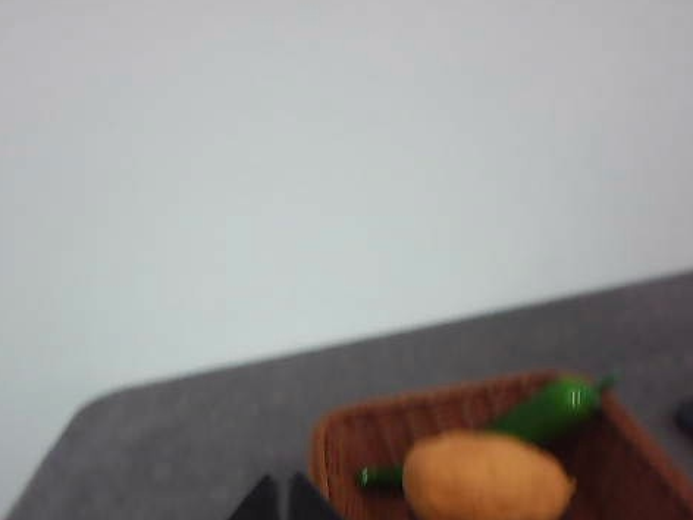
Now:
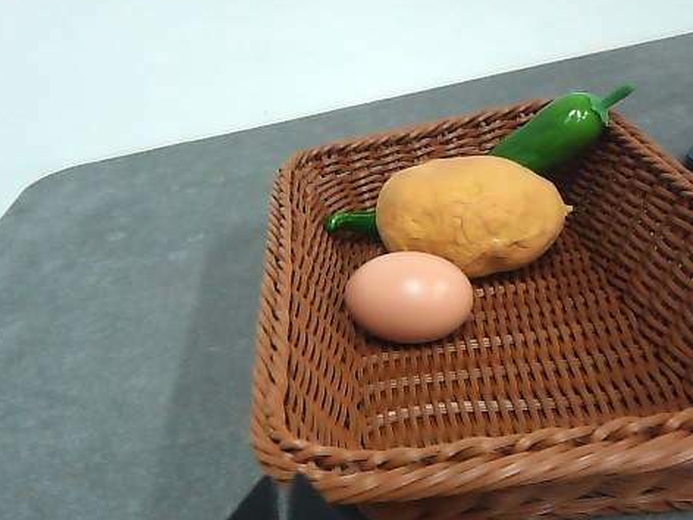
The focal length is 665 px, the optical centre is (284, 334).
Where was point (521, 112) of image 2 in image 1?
[525, 385]
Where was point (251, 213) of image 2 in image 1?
[286, 449]
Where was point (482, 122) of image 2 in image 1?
[491, 393]
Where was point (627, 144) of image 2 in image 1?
[619, 430]
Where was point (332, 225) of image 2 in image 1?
[363, 483]
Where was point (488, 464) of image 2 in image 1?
out of view
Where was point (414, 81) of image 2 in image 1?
[426, 317]
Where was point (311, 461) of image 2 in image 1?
out of view
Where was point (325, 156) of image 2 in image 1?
[354, 416]
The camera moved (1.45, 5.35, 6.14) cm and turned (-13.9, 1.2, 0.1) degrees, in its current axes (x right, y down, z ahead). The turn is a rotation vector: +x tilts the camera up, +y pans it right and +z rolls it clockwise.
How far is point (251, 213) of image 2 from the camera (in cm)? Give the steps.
In image 1: (286, 449)
Lens distortion: small
With the camera's turn undone = (286, 449) rotated by (13.9, -1.2, -0.1) degrees = (272, 286)
Parallax in y = 286 - 213 = 73 px
Pixels from centre = 286 - 334 = -48 px
Depth = (focal length * move down - pixels from centre * move ahead) / parallax = (665 * 5.35 - (-48) * 6.14) / 73 = (3557.75 - (-294.72)) / 73 = 3852.47 / 73 = 52.8 cm
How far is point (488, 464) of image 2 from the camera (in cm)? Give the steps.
In image 1: out of view, so can't triangulate
Depth by eye ≈ 18.7 cm
